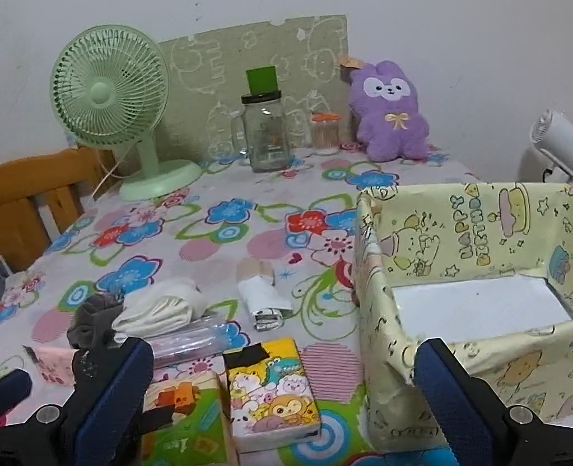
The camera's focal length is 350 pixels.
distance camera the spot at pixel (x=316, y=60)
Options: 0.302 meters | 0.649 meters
0.649 meters
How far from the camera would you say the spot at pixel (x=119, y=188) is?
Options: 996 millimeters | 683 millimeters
683 millimeters
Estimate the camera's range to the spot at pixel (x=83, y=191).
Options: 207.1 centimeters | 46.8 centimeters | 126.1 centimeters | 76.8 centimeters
76.8 centimeters
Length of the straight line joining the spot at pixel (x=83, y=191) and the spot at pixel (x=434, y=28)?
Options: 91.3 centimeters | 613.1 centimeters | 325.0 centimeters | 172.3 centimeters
91.3 centimeters
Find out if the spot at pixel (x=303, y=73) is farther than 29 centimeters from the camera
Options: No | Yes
Yes
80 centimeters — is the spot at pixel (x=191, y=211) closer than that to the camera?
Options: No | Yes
Yes
